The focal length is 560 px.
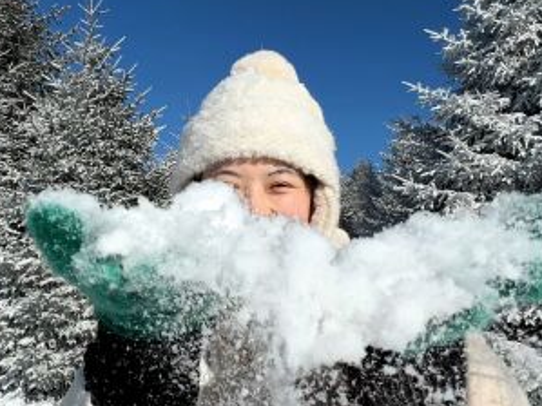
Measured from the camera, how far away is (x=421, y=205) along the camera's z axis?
8.21 metres

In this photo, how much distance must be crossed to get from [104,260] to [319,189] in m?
1.06

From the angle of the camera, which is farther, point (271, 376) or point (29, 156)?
point (29, 156)

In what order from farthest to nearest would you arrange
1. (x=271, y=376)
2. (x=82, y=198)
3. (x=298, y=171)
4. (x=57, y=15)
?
(x=57, y=15), (x=298, y=171), (x=271, y=376), (x=82, y=198)

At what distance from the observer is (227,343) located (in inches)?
28.5

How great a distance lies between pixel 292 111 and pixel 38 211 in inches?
41.5

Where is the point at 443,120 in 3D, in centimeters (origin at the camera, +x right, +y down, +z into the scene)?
(243, -116, 850)

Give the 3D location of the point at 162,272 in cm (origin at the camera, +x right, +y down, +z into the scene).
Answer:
(-11, 7, 57)

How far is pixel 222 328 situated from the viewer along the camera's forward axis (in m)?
0.70

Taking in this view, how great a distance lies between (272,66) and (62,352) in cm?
713

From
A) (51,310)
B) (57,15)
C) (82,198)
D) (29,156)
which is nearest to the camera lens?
(82,198)

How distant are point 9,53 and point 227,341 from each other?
1251 centimetres

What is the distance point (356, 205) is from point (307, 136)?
24311 mm

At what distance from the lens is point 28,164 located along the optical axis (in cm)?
871

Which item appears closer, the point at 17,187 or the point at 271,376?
the point at 271,376

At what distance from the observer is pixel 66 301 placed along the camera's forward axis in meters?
7.63

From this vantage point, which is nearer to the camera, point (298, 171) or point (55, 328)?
point (298, 171)

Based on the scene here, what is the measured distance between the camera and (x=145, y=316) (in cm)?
64

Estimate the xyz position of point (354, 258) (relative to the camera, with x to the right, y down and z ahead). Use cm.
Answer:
(9, 6, 63)

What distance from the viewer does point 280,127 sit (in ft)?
4.88

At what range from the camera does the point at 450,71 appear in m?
9.04

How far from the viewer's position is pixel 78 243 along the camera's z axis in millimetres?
585

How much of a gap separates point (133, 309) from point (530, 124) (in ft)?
26.6
